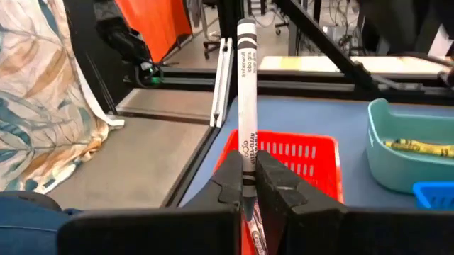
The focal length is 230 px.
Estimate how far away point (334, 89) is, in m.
0.382
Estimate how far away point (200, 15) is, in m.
3.204
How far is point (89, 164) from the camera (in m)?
1.546
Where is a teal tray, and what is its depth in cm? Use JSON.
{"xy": [401, 168], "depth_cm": 21.6}
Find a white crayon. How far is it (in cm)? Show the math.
Position in the image: (246, 24)
Edge pixels: (246, 19), (248, 197)
Apparent size = √((248 - 246)² + (197 - 19)²) = 178 px
Actual size ≈ 8.1 cm
Distance from the camera = focal length · actual size / apparent size = 230 · 8.1 / 178 = 10.5 cm
